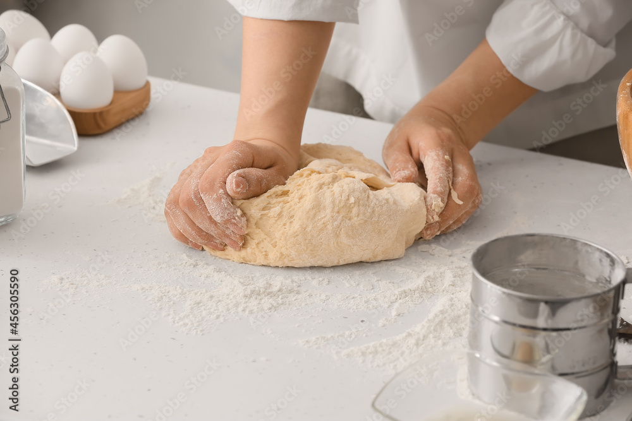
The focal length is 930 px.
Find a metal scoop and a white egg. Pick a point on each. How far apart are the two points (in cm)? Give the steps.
Metal scoop: pixel (47, 127), depth ≈ 91.3 cm
White egg: pixel (124, 62), depth ≈ 97.5 cm
Difference across the image ≈ 9.7 cm
Depth difference = 97.5 - 91.3 = 6.2 cm
Straight-line distance = sqrt(difference across the image^2 + depth difference^2) = sqrt(9.7^2 + 6.2^2) = 11.5 cm
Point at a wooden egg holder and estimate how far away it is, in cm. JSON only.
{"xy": [111, 111], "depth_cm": 94.5}
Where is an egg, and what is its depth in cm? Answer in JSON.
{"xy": [86, 82], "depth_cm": 92.8}
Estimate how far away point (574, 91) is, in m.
1.008
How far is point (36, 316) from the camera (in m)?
0.697
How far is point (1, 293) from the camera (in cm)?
71.8
